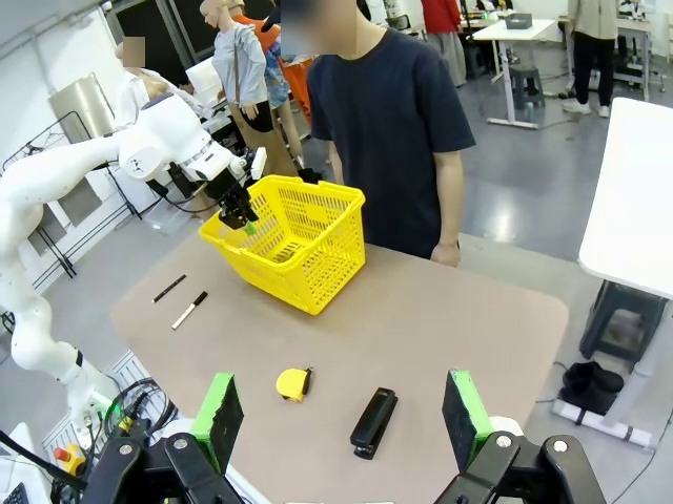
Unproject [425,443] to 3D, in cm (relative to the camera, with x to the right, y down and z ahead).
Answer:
(15.3, 29.2, 56.4)

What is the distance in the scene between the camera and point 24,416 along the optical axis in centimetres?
203.9

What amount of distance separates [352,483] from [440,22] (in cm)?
382.2

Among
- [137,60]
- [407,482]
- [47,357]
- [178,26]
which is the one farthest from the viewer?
[178,26]

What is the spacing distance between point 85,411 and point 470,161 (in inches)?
111.37

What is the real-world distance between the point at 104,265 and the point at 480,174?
138.93 inches

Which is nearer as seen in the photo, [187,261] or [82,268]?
[187,261]

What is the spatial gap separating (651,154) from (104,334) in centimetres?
319.0

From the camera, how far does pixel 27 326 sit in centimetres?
85.2

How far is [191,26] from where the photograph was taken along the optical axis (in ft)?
10.799

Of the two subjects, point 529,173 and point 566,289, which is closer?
point 566,289

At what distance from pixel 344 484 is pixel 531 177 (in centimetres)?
237.7

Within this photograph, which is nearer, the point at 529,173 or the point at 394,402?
the point at 394,402

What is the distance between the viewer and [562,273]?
5.366ft

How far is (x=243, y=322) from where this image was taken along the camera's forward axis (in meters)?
0.971

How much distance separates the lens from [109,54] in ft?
10.657

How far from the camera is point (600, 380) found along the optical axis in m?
1.075

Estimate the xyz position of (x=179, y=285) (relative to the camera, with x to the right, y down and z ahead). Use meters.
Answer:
(-0.520, 0.073, 1.249)

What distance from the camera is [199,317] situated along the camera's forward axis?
107.4 cm

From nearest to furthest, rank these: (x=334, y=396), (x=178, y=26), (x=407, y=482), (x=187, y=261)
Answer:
(x=407, y=482) < (x=334, y=396) < (x=187, y=261) < (x=178, y=26)

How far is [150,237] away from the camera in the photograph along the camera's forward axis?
3364 mm

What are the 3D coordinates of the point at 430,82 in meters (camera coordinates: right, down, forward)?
(0.205, -0.372, 0.709)

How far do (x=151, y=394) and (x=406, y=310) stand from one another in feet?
2.652
